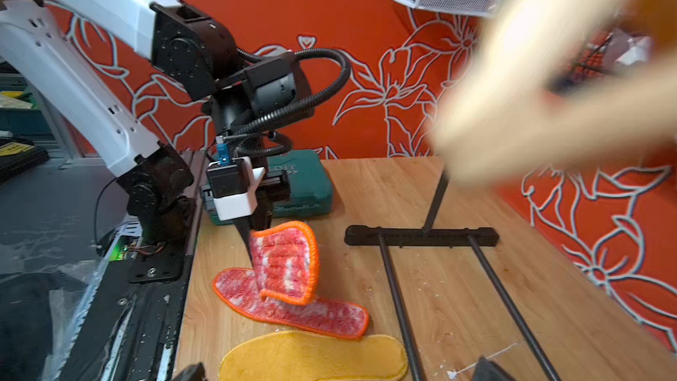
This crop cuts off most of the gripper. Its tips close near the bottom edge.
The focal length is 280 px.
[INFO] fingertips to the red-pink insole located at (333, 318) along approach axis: 24.5 centimeters.
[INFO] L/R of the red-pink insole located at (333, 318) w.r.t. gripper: Left.
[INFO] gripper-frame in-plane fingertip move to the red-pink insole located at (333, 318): 1.3 centimeters to the left, then 22.0 centimeters down.
